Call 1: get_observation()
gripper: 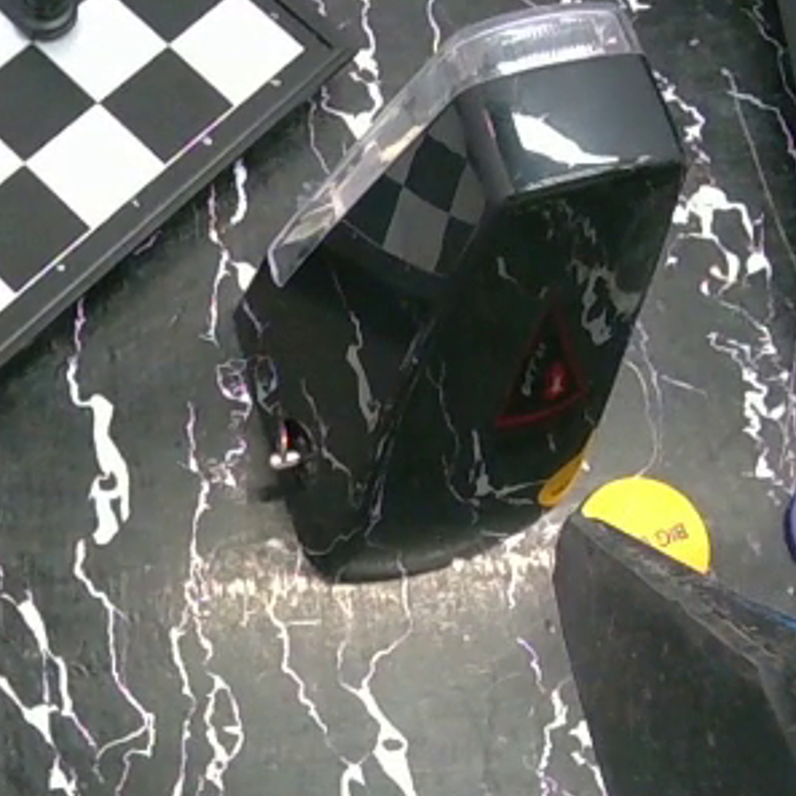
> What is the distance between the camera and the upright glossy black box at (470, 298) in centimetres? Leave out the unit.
21.1
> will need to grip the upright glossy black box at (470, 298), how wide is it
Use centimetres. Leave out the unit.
8.9
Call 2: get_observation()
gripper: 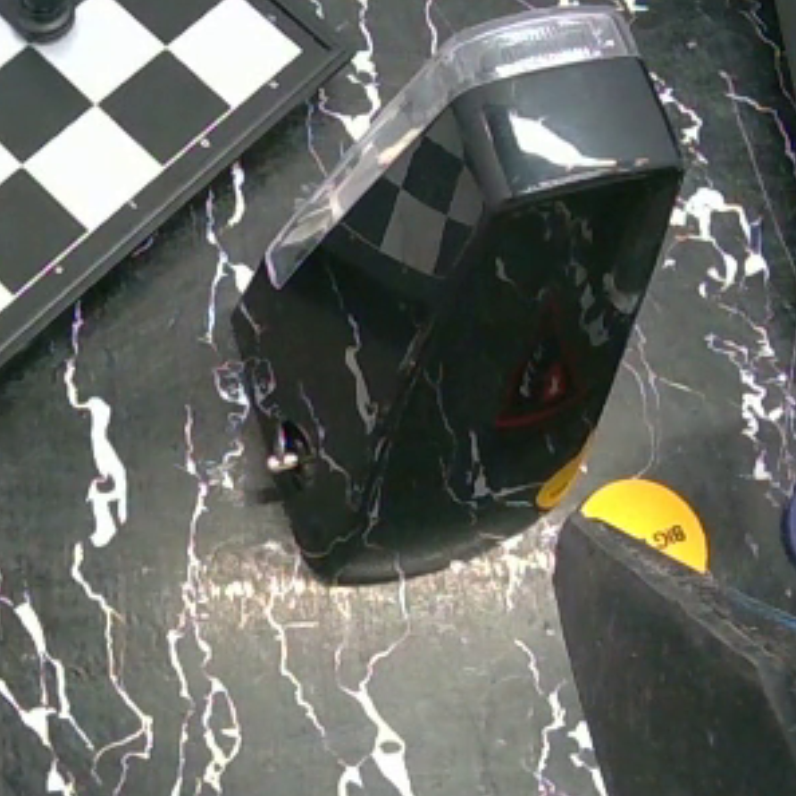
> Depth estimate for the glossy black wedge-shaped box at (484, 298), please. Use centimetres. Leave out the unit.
21.1
